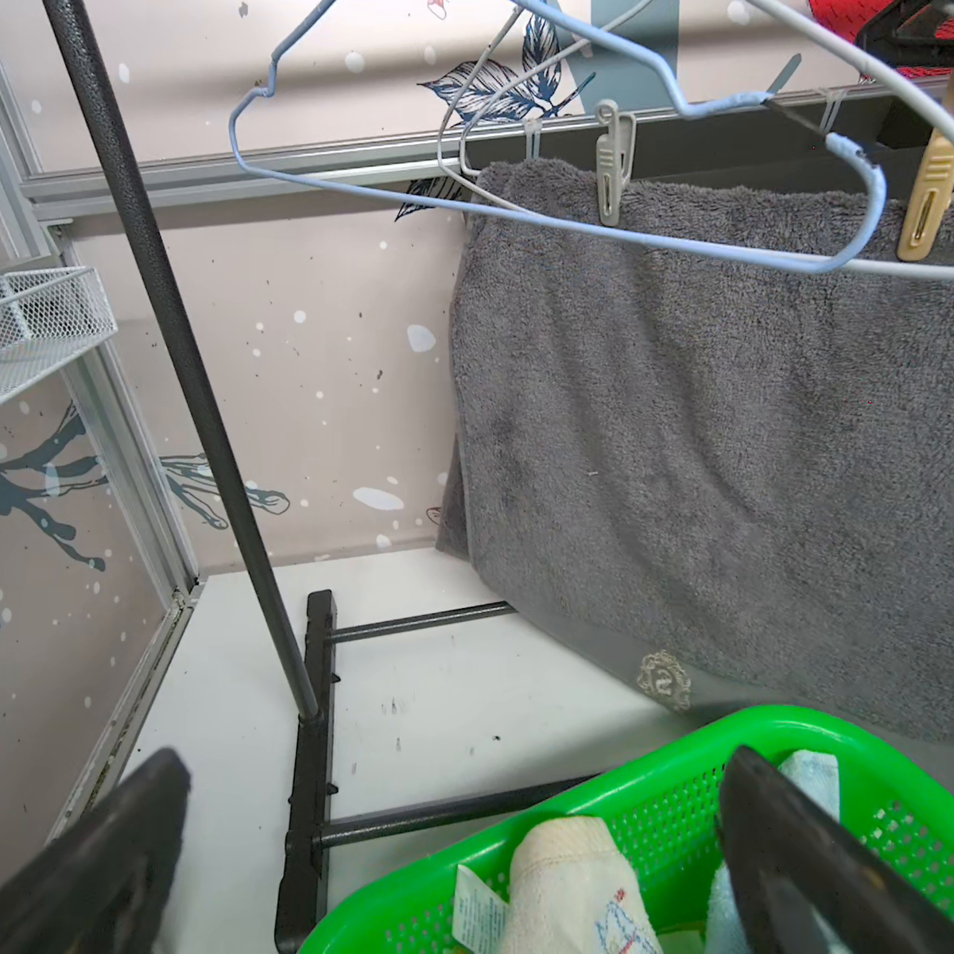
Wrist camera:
[request] Give me the range from the camera to the dark grey towel at (767,488). Reply in plain English.
[reply] Maybe 0.361 m.
[request] You're looking through the wrist camera. How would you move to aim straight at the whitish plastic clothespin at (614,160)? Reply in plain English.
[reply] Move 0.103 m to the right and 0.096 m up to align with the whitish plastic clothespin at (614,160).
[request] Is the dark grey towel at (767,488) left or right of the gripper, and by how much? Reply in plain English.
[reply] That's 0.215 m to the right.
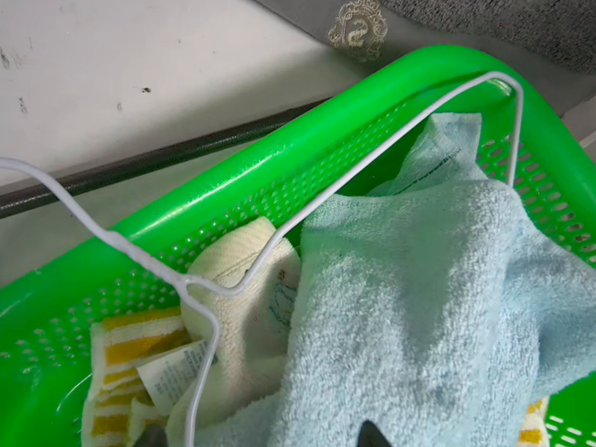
[request] Give me the range from the camera to the dark grey towel at (573,0). Reply in plain English.
[reply] Maybe 0.221 m.
[request] You're looking through the wrist camera. How would you move to aim straight at the dark grey towel at (573,0)? Reply in plain English.
[reply] Move 0.196 m to the right and 0.111 m up to align with the dark grey towel at (573,0).
